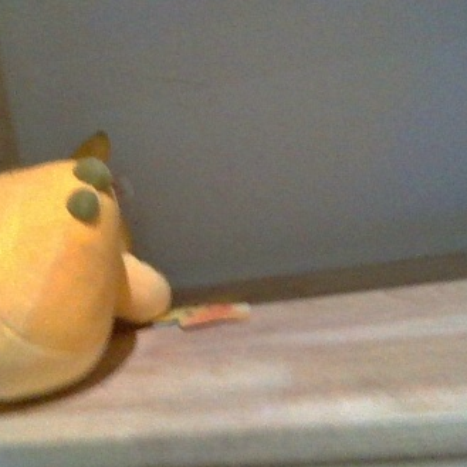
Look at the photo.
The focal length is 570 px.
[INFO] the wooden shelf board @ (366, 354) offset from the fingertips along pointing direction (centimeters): 14.4
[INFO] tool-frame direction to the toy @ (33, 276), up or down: down
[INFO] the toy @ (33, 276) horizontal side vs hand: left
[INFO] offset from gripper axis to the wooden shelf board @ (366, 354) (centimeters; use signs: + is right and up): [8.7, -13.1]
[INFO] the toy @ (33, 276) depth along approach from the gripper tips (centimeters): 15.2
